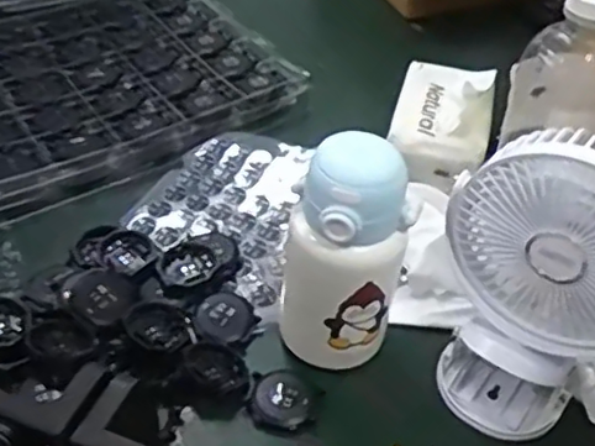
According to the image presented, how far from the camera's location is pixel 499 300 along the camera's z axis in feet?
1.820

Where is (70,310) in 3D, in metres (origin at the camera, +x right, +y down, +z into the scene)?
(-0.176, 0.068, 0.592)

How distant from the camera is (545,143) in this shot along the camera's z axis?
48.7cm

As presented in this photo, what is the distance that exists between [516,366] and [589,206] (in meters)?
0.121

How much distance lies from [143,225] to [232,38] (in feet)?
1.055

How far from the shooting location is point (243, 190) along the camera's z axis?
2.377ft

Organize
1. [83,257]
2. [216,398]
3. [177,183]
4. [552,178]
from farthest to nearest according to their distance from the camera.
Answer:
[177,183] > [83,257] > [216,398] > [552,178]

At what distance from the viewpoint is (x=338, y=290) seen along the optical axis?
1.724ft

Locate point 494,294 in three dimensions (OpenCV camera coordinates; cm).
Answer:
(14.2, 5.2, 55.4)

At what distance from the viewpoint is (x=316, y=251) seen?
522 millimetres

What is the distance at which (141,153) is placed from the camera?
0.757 m

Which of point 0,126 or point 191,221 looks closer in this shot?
point 191,221

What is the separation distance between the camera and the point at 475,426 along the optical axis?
22.33 inches

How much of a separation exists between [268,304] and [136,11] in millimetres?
505

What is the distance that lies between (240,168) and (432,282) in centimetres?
22.2

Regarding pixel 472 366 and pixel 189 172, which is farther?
pixel 189 172

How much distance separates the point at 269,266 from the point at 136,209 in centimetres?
14.2

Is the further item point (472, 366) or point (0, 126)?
point (0, 126)

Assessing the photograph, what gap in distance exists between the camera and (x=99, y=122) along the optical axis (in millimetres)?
797

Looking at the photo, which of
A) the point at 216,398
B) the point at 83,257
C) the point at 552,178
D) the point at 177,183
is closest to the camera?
the point at 552,178

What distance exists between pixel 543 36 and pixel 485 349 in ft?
0.834

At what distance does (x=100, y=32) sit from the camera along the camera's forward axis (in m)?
0.906

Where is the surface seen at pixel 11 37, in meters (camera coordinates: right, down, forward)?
(-0.342, -0.222, 0.914)
